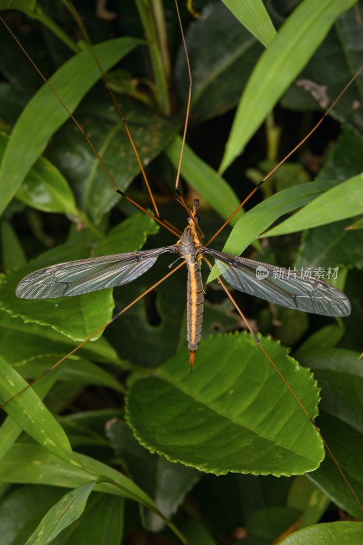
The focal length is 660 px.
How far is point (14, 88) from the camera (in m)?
0.157
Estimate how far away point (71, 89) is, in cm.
13.2
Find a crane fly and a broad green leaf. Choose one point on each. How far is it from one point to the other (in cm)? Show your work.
Crane fly: at (193, 256), depth ~ 13.0 cm
Broad green leaf: at (229, 410), depth ~ 11.9 cm
Gap across the image ~ 2.9 cm
Depth gap = 13.0 - 11.9 = 1.1 cm
Distance = sqrt(gap across the image**2 + depth gap**2) = sqrt(2.9**2 + 1.1**2) = 3.1 cm
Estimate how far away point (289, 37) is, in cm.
10.6
